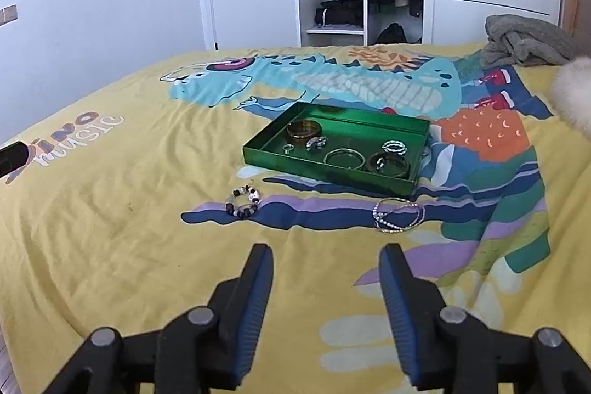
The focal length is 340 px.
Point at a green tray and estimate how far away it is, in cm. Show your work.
Position in the image: (363, 130)
Edge pixels: (259, 132), (419, 160)
Apparent span = √((419 − 259)² + (160 − 132)²) = 162 px
Actual span ≈ 31.1 cm
Depth = focal length × actual span ÷ apparent span = 340 × 31.1 ÷ 162 = 65.3 cm
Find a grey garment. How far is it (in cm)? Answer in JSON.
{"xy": [518, 41], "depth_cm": 80.6}
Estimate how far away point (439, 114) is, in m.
0.731
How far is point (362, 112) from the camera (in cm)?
70.7
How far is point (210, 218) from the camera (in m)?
0.480
